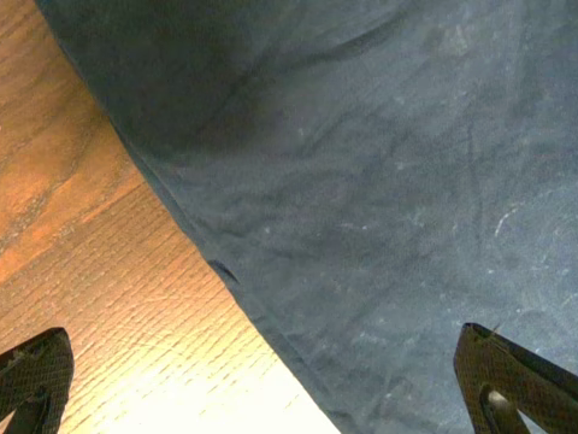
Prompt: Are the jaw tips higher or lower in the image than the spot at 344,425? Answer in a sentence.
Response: The jaw tips are higher in the image.

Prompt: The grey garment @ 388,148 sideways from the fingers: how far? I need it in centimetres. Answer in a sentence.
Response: The left/right gap between the gripper fingers and the grey garment @ 388,148 measures 6.8 centimetres to the right.

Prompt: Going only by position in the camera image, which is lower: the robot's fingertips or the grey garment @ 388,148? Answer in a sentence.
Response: In the camera image, the robot's fingertips appear lower than the grey garment @ 388,148.

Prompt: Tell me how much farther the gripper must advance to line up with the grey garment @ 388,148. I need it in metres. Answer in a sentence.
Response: The remaining forward travel before the fingers are even with the grey garment @ 388,148 is 0.134 metres.

